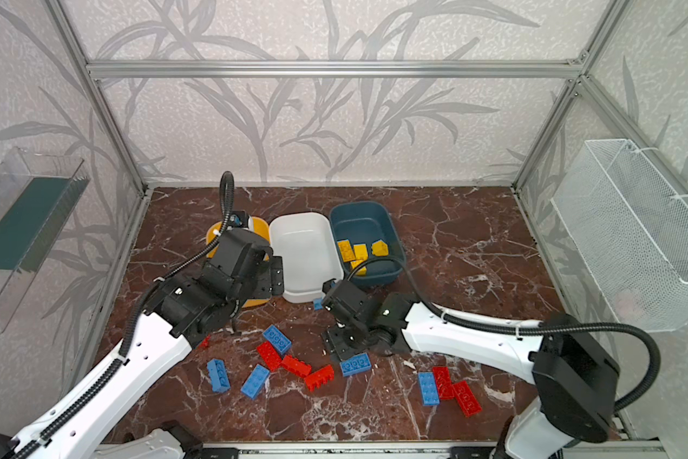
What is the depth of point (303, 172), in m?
1.23
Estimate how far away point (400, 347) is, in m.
0.60
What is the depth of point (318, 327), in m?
0.94
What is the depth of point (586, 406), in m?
0.43
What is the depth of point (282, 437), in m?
0.79
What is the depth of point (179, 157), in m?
1.19
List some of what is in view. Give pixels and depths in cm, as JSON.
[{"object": "blue brick right group", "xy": [428, 386], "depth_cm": 83.9}, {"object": "red brick", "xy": [468, 402], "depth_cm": 81.3}, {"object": "red brick", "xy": [319, 379], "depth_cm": 83.6}, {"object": "red brick", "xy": [444, 381], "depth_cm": 84.0}]
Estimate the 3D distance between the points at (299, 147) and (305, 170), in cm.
9.0
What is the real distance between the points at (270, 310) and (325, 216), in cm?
28.2
